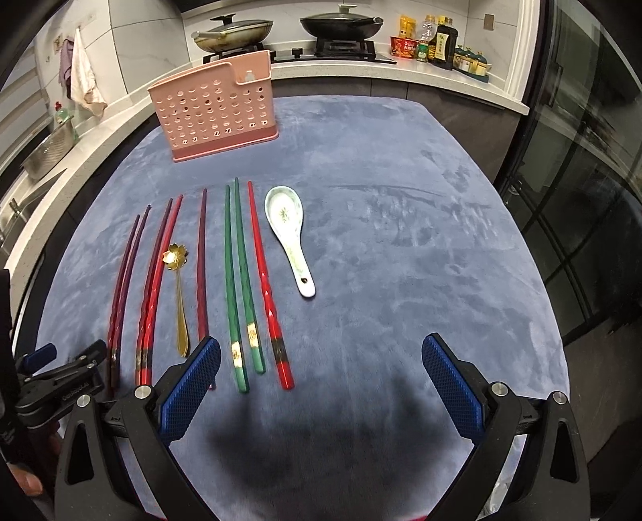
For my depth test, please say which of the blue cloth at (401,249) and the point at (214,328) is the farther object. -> the blue cloth at (401,249)
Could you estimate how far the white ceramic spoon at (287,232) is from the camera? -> roughly 23.3 cm
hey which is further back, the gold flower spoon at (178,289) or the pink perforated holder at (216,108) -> the pink perforated holder
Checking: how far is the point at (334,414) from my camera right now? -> roughly 15.5 cm
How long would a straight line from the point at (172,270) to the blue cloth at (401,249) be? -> roughly 23.1 cm
